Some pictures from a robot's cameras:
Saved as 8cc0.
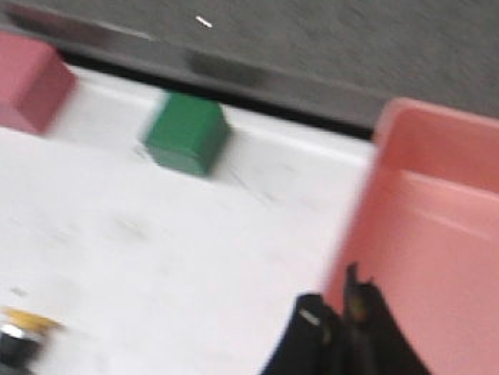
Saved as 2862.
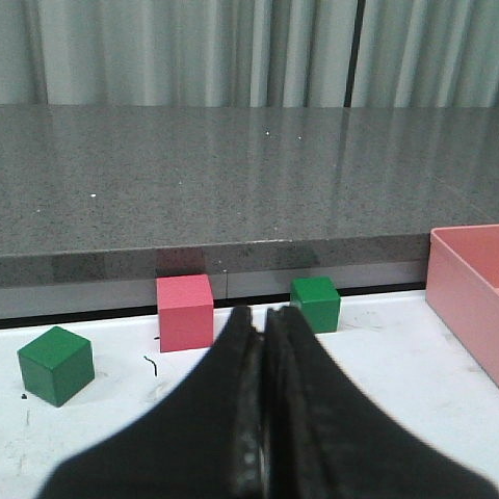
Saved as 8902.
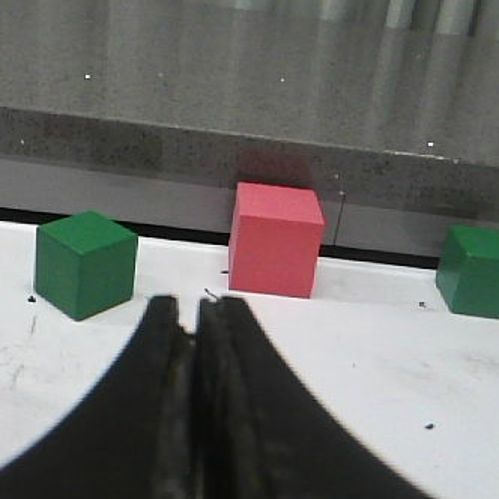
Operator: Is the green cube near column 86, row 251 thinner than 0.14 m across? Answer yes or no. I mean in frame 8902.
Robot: Yes
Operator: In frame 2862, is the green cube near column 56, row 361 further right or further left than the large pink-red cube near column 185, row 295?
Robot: Left
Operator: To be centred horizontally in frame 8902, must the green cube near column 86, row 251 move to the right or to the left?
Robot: Right
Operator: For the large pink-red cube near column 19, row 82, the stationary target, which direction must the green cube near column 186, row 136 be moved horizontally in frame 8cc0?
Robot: Left
